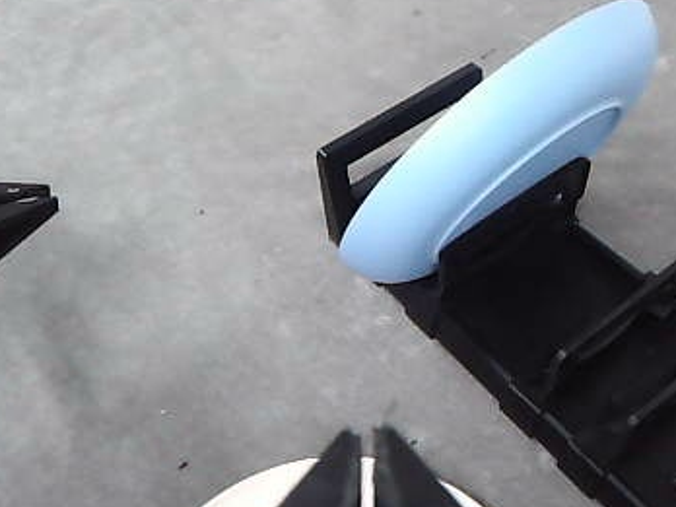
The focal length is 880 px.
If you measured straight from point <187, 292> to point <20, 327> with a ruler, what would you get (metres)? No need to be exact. 0.10
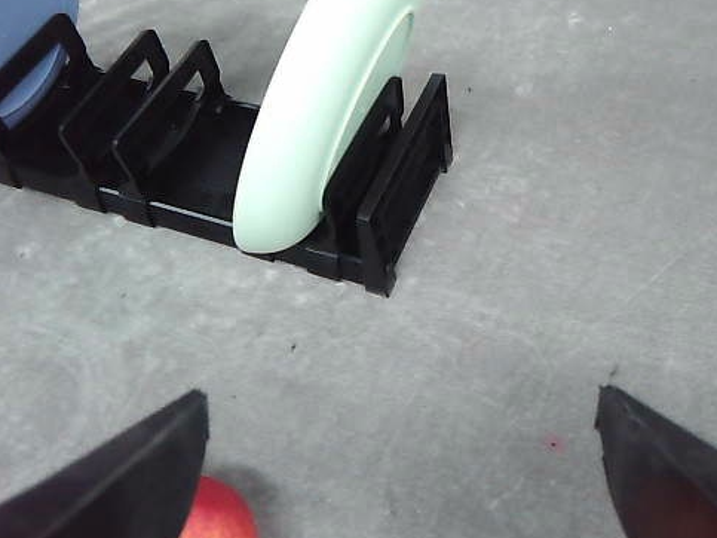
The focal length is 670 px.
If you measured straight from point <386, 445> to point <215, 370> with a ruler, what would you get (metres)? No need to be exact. 0.11
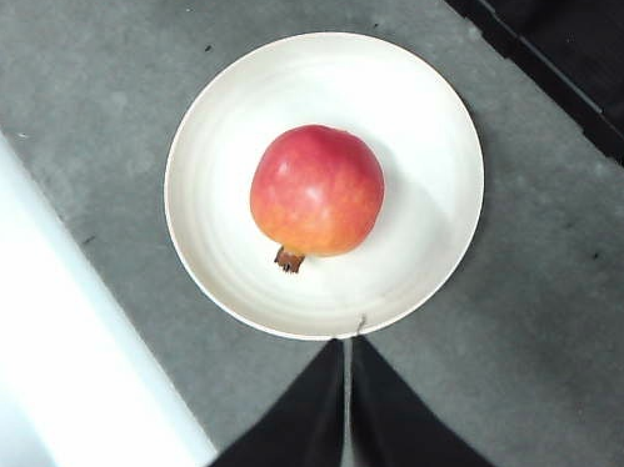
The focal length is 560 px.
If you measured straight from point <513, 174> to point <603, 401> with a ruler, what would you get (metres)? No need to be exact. 0.15
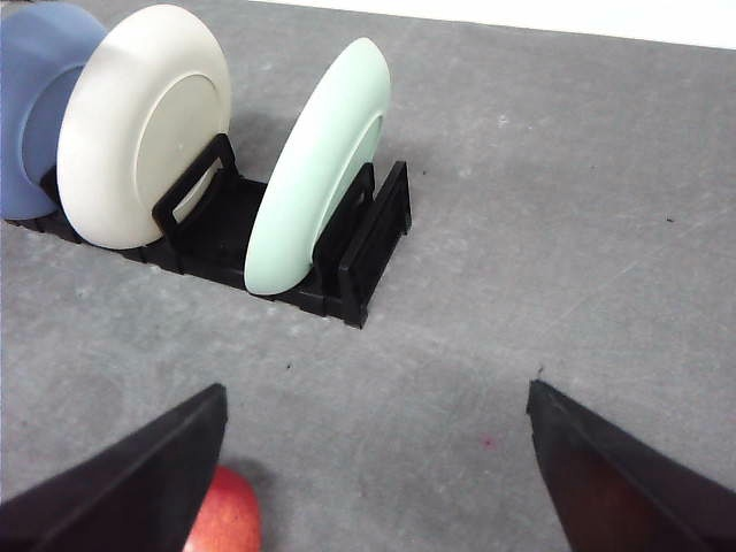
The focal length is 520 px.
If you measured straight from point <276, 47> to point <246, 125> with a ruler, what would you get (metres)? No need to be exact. 0.16
